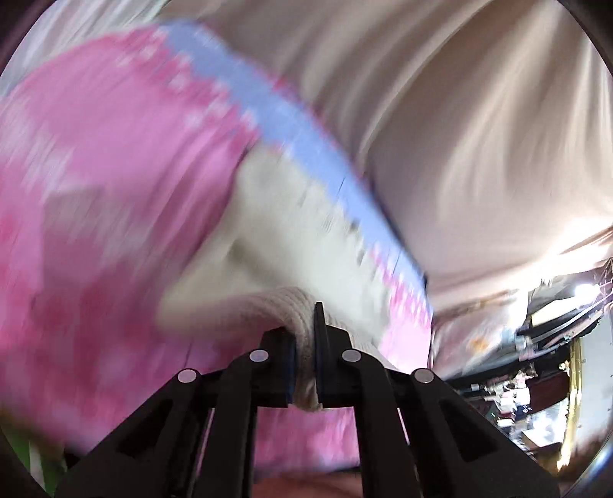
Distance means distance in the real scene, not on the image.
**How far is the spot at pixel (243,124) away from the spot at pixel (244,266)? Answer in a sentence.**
The distance of the spot at pixel (243,124) from the spot at pixel (244,266) is about 24.9 cm.

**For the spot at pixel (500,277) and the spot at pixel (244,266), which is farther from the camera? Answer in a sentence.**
In this photo, of the spot at pixel (500,277) and the spot at pixel (244,266), the more distant one is the spot at pixel (500,277).

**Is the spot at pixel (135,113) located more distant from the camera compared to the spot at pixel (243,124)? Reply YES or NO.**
NO

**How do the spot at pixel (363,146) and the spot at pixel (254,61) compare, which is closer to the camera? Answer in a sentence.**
Weighing the spot at pixel (363,146) against the spot at pixel (254,61) for camera distance, the nearer is the spot at pixel (254,61).

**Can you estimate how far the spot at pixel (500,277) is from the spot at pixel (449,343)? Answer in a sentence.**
The distance of the spot at pixel (449,343) from the spot at pixel (500,277) is about 41.3 cm.

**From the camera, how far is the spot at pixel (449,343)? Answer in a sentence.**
The spot at pixel (449,343) sits 91.0 cm from the camera.

